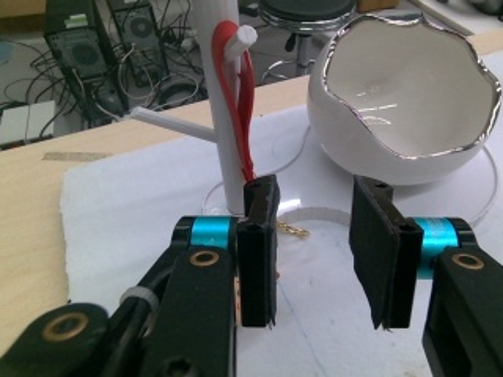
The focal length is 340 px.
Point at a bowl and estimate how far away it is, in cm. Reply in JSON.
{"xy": [404, 98], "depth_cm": 29.6}
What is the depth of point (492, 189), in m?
0.276
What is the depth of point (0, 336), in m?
0.222
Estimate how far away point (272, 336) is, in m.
0.207
